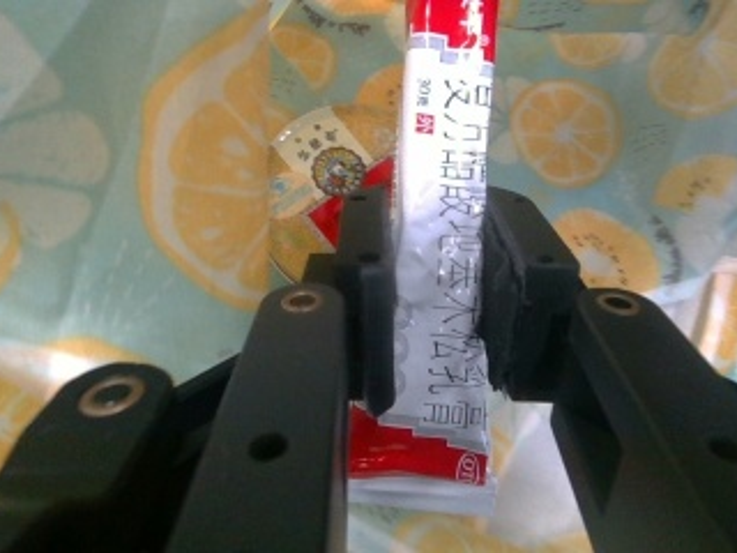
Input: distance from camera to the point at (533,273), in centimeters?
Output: 7.8 cm
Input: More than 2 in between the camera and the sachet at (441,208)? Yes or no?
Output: yes
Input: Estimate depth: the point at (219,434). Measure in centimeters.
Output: 5.6 cm
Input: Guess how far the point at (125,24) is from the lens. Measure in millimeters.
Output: 187 mm
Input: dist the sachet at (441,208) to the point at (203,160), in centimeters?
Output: 11.7 cm
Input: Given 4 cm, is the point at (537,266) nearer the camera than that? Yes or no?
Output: no
